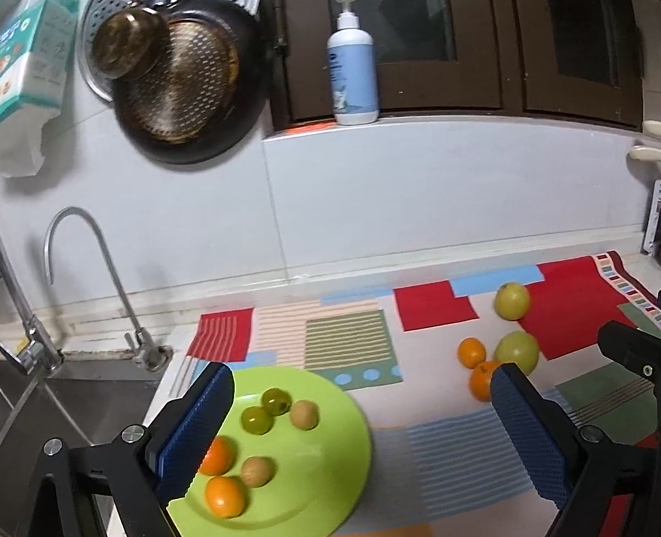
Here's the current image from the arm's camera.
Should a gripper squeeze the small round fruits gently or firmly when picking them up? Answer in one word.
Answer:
Gently
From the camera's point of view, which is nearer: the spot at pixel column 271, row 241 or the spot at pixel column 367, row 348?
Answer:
spot at pixel column 367, row 348
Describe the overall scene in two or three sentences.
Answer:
This is a kitchen counter covered with a colorful patchwork-style cloth, with fruit both on a green plate and directly on the cloth. A metal sink with faucets is on the left, and pans hang on the tiled wall above. Two dark gripper arms reach in from the bottom corners.
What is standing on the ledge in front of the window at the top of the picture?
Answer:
It is a blue and white bottle with a white pump top.
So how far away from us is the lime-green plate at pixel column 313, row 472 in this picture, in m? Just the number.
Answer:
0.242
